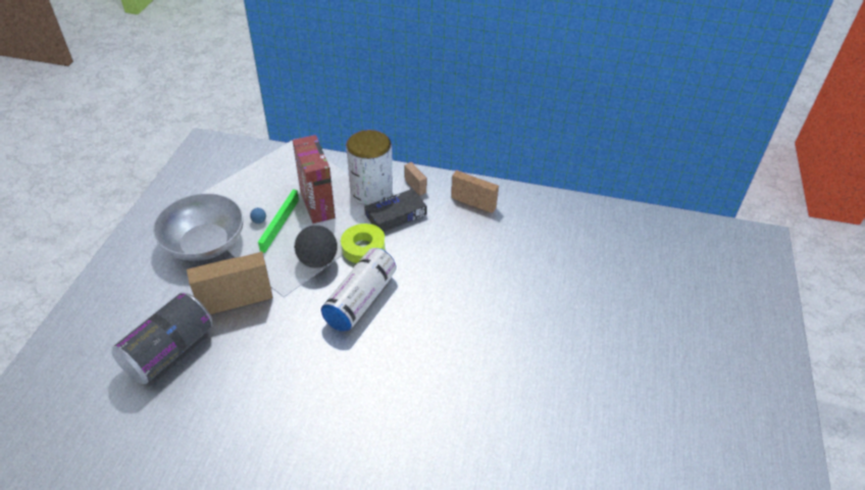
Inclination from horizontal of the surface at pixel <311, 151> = 0°
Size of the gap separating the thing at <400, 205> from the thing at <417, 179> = 1.3 centimetres
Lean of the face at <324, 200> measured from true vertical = 0°
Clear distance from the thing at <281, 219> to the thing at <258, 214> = 1.8 centimetres
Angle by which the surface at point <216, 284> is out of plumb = 0°
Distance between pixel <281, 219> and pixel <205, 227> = 12.5 centimetres
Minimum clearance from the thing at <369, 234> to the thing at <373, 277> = 0.6 centimetres
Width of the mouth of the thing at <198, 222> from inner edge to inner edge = 13.3 centimetres
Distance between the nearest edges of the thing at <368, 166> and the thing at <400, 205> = 0.8 centimetres
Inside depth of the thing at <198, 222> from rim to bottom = 3.9 centimetres
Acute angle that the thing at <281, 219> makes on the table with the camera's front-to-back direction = 16°
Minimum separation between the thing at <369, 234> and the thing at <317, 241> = 1.0 centimetres
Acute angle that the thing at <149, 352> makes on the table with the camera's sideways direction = 55°
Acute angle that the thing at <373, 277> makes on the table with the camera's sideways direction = 61°
